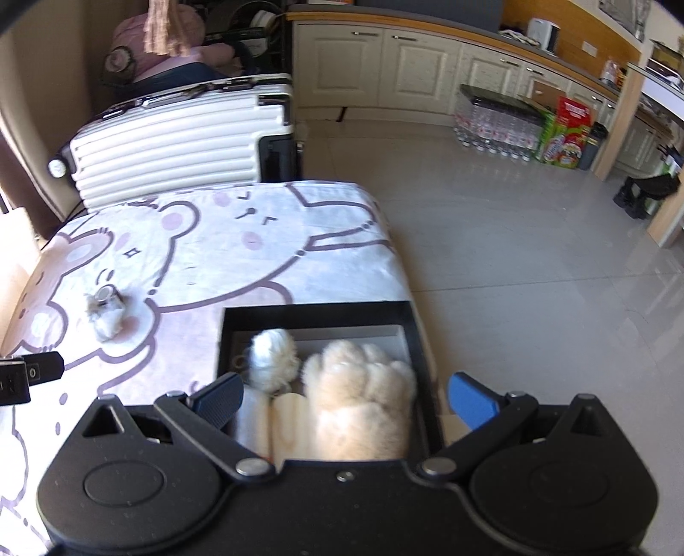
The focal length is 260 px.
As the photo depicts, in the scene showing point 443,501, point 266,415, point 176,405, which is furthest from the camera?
point 266,415

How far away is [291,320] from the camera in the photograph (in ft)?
0.965

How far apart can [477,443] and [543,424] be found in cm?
3.4

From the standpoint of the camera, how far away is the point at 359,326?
306mm

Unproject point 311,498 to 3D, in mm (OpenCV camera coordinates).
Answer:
(-7, 46, 46)

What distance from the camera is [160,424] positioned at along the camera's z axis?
0.070m

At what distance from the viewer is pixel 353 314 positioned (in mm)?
294

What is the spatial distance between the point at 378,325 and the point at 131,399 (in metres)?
0.323

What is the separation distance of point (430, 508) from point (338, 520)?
19 millimetres

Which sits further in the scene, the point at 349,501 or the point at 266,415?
the point at 266,415

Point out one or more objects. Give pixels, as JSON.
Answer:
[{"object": "fluffy paw toy", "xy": [359, 395]}, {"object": "white pompom", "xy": [271, 357]}]

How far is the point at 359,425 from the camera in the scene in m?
0.196

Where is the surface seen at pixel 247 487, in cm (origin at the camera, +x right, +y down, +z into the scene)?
(-2.2, 4.6, 4.7)

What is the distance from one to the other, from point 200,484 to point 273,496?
0.056 feet

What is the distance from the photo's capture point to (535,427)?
2.71 inches

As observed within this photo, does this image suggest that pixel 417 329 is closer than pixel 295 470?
No

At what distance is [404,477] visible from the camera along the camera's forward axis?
52 mm

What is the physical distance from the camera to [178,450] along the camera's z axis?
0.053 m
